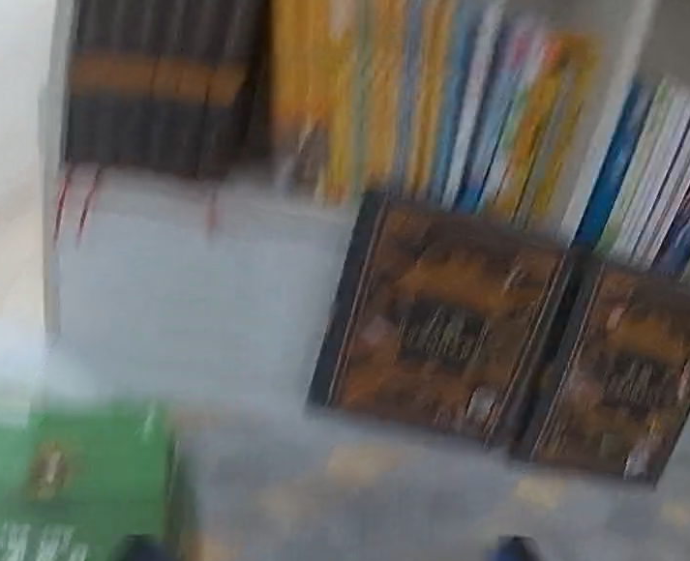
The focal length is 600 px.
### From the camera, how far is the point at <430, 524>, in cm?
I'd estimate 48.6 cm.

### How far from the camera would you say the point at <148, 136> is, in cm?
50.7 cm or so.

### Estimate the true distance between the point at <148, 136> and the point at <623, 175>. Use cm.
Estimated: 46.2 cm.

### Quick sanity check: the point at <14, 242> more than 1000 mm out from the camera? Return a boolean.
True

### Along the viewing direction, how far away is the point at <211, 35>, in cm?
Somewhere near 47.2 cm.

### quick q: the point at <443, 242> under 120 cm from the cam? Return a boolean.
True

